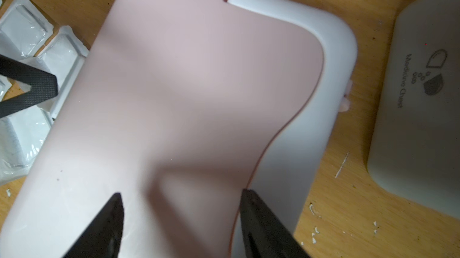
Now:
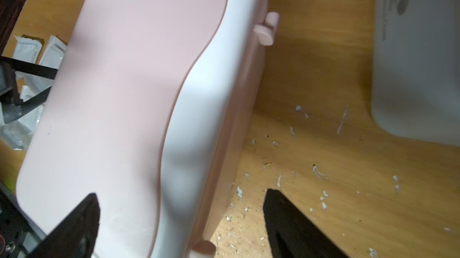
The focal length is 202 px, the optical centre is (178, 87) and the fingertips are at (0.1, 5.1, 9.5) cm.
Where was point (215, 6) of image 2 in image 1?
[308, 68]
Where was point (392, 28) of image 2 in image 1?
[413, 102]
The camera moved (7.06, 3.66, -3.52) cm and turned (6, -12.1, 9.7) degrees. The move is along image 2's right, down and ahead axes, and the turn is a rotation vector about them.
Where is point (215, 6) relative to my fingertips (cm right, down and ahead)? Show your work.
In image 1: (308, 68)
Lens distortion: small
Corrected for the turn = (308, 68) rotated by (-6, 12.1, -9.7) degrees = (372, 58)
Shift in x = 372 - 215 = 157 px
Pixels from centre = 372 - 178 = 194 px
Depth = (focal length * move right - pixels from centre * move ahead) / shift = (202 * 7.06 - 194 * (-3.52)) / 157 = (1426.12 - (-682.88)) / 157 = 2109 / 157 = 13.4 cm
Right of the camera ~ 2.4 cm
Down from the camera ~ -5.0 cm
Offset = (right, down, depth) - fingertips = (2.4, -5.0, 13.4) - (0.1, 5.1, 9.5) = (2.3, -10.1, 3.9) cm
Would closing now pinch that exact spot? no
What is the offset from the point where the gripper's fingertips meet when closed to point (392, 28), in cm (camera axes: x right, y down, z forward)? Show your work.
In image 1: (413, 102)
Lens distortion: small
Corrected for the turn = (413, 102) rotated by (-6, 12.1, -9.7) degrees = (551, 74)
Shift in x = 551 - 392 = 159 px
Pixels from centre = 551 - 178 = 373 px
Depth = (focal length * move right - pixels from centre * move ahead) / shift = (202 * 7.06 - 373 * (-3.52)) / 159 = (1426.12 - (-1312.96)) / 159 = 2739.08 / 159 = 17.2 cm
Right of the camera ~ 18.3 cm
Down from the camera ~ -4.7 cm
Offset = (right, down, depth) - fingertips = (18.3, -4.7, 17.2) - (0.1, 5.1, 9.5) = (18.2, -9.8, 7.7) cm
Would closing now pinch that exact spot? no
